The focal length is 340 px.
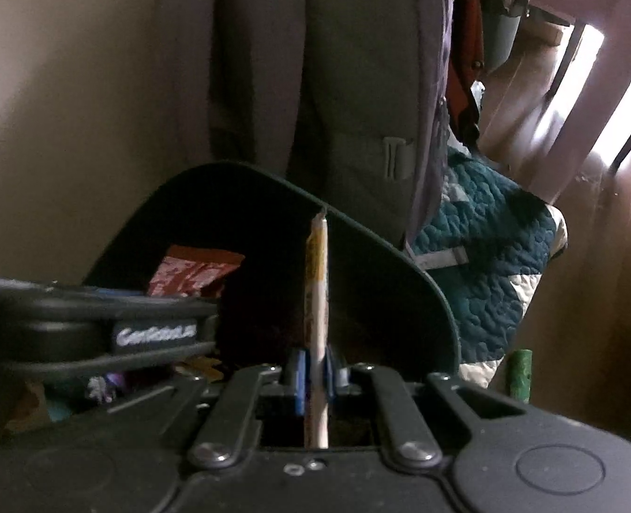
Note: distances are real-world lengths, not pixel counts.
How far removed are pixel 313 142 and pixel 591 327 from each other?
86.0cm

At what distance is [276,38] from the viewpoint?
22.1 centimetres

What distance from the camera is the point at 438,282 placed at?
17.03 inches

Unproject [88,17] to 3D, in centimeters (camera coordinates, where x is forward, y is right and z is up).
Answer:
(23.9, -23.4, 25.1)

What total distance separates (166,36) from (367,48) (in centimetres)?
17.0

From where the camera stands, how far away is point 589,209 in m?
0.80

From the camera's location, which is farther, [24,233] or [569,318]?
[569,318]

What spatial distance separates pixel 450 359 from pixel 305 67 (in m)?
0.22

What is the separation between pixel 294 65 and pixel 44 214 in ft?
1.08

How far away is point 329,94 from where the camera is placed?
252mm

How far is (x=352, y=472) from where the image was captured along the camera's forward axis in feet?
0.17

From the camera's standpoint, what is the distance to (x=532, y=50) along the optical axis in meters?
1.06

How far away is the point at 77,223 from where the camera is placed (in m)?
0.37

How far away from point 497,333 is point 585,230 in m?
0.68

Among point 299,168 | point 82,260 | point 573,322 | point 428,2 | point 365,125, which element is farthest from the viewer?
point 573,322

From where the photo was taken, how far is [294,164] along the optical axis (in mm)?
319

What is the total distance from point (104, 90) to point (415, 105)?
1.081 feet

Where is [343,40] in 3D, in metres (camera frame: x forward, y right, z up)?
(0.212, 0.019, 0.153)

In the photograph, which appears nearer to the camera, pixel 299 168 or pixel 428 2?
pixel 428 2

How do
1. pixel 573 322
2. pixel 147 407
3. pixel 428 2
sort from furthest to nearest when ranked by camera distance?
pixel 573 322 → pixel 428 2 → pixel 147 407

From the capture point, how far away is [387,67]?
222mm

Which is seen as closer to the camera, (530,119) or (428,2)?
(428,2)

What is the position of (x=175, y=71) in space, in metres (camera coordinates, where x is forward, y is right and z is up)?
(0.260, -0.123, 0.164)
